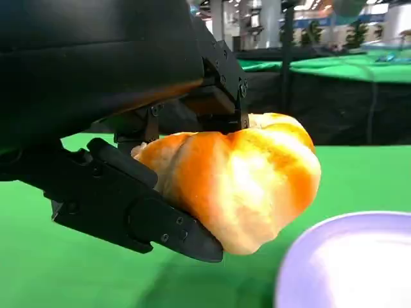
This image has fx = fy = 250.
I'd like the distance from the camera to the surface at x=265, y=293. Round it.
Around 18 centimeters.
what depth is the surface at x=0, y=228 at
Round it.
It's roughly 27 centimeters from the lens.
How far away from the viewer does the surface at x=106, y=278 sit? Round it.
It's roughly 20 centimeters from the lens.
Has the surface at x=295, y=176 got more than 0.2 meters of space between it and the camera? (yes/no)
no
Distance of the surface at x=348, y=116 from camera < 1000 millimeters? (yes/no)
yes
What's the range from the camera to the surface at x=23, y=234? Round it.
25 centimeters.
